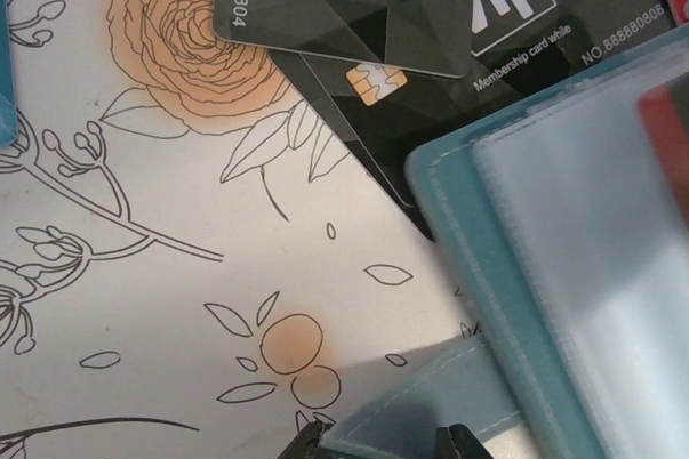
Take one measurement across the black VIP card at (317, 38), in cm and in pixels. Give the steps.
True size ≈ 5.2 cm
Edge pixels: (225, 38), (471, 38)
Size in pixels = 471 - 225 = 246 px
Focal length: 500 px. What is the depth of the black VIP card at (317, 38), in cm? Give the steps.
Distance from the camera = focal length * true size / size in pixels = 500 * 5.2 / 246 = 10.6 cm
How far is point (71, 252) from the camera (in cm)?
9.1
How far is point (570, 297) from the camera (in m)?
0.100
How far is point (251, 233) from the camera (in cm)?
9.8
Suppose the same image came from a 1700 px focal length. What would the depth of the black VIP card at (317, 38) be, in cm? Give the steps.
Distance from the camera = focal length * true size / size in pixels = 1700 * 5.2 / 246 = 35.9 cm
